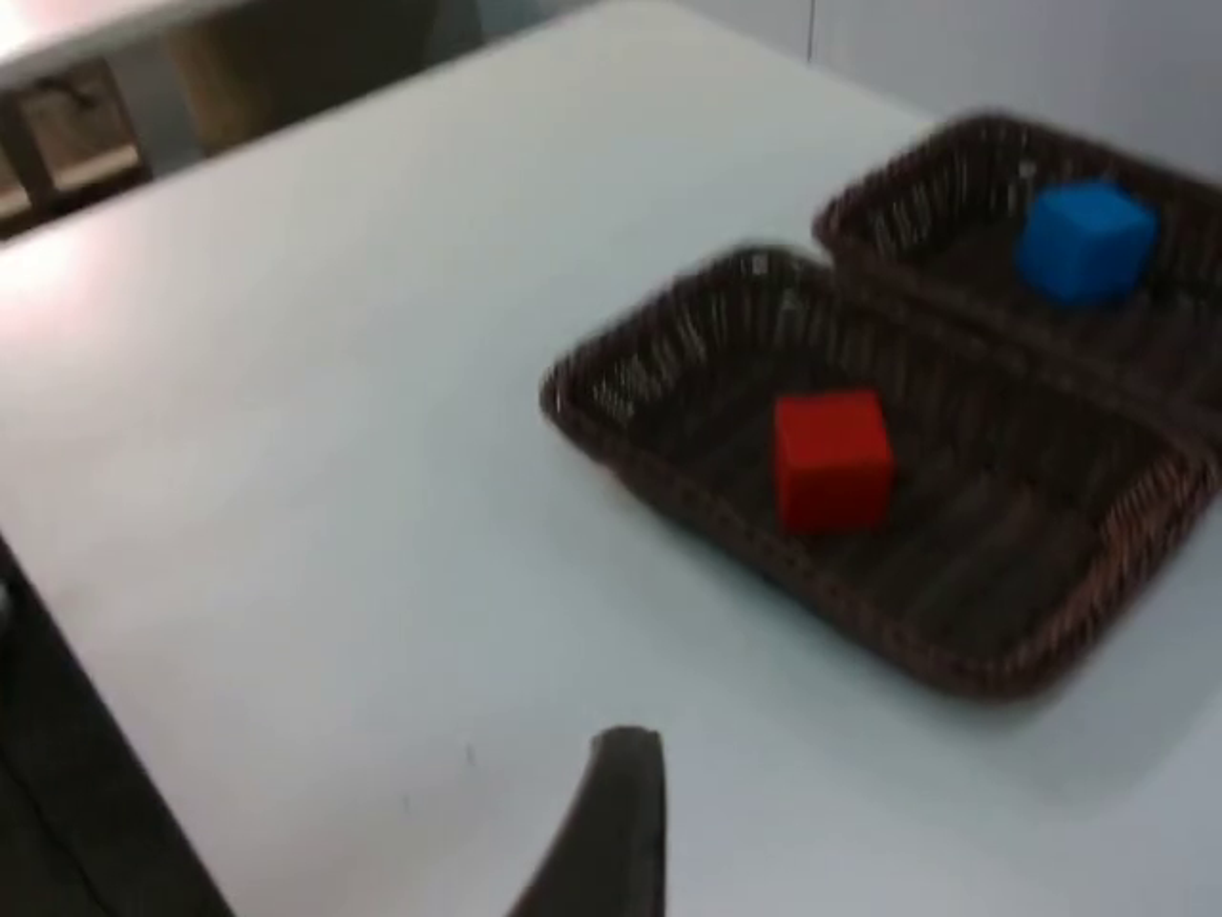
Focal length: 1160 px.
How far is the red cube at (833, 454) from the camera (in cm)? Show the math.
Physical size ≈ 6.8 cm
Edge pixels: (828, 393), (840, 530)
Size in the image = √((840 − 828)² + (530 − 393)²) = 138 px
Distance = focal length × physical size ÷ size in the image = 1160 × 6.8 ÷ 138 = 57.2 cm
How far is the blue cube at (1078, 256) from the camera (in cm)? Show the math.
Physical size ≈ 7.2 cm
Edge pixels: (1060, 300), (1111, 183)
Size in the image = √((1111 − 1060)² + (300 − 183)²) = 128 px
Distance = focal length × physical size ÷ size in the image = 1160 × 7.2 ÷ 128 = 65.2 cm
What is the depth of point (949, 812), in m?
0.49
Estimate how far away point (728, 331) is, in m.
0.67
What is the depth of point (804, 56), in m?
0.95
